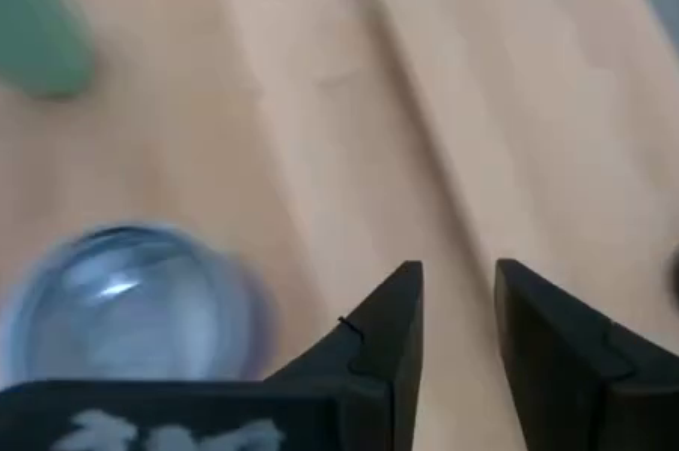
In the tool frame, the green cup near [2, 20] is offset from the fingertips by 0.220 meters left, 0.053 meters up and 0.166 meters forward.
